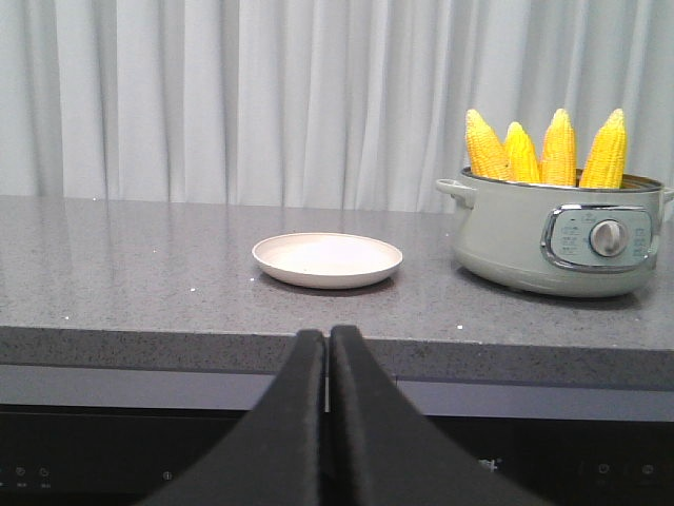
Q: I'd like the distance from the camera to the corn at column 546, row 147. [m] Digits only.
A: 0.754
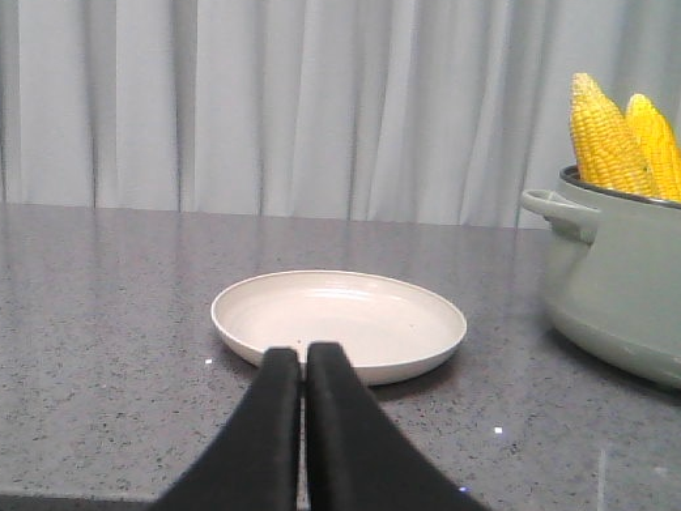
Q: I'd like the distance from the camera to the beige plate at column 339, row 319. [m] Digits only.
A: 0.546
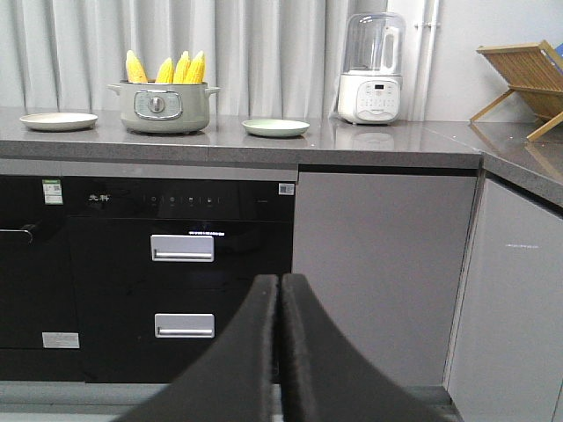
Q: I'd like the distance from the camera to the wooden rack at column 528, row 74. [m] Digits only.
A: 1.369
